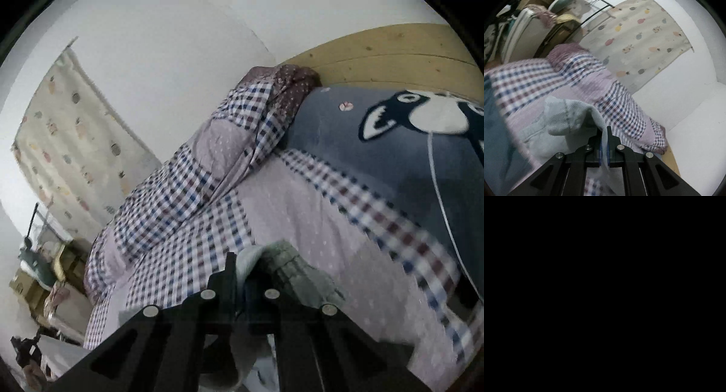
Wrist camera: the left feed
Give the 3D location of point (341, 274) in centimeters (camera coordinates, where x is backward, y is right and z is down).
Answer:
(-31.8, 21.2, 13.6)

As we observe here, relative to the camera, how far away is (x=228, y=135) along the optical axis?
0.757 m

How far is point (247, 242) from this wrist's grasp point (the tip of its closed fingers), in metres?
0.433

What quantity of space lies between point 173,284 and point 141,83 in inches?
47.89

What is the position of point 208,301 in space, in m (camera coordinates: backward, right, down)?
(-0.076, -0.013, 0.042)

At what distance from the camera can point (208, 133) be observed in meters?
0.833

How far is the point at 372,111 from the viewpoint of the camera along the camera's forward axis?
1.127 ft

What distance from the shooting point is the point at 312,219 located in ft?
1.554

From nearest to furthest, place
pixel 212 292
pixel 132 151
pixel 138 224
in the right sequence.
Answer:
pixel 212 292, pixel 138 224, pixel 132 151

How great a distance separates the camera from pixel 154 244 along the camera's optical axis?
893 millimetres

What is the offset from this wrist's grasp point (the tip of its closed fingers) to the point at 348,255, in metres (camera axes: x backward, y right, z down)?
(-0.210, 0.236, 0.065)

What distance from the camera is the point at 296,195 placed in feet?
1.896

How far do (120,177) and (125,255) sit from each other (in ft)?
2.085

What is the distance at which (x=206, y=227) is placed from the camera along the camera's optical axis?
73.2 centimetres

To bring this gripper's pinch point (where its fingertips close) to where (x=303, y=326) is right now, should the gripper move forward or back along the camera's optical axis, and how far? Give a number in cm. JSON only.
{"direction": "back", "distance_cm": 7.1}

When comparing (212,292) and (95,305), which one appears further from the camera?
(95,305)

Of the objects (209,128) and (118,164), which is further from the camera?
(118,164)

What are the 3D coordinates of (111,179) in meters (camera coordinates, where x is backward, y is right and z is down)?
(-1.159, -0.956, -0.212)

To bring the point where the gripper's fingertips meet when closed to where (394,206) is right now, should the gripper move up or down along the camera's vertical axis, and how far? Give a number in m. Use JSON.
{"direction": "up", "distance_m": 0.038}

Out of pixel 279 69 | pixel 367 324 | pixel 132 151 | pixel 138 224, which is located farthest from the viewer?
pixel 132 151

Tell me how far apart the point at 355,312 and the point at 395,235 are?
0.590 feet

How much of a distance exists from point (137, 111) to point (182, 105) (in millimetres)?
318

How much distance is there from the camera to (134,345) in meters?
0.045

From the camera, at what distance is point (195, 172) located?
0.812 metres

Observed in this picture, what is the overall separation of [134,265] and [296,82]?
124.2 cm

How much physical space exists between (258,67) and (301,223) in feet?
3.231

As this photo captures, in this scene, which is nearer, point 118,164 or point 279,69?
point 279,69
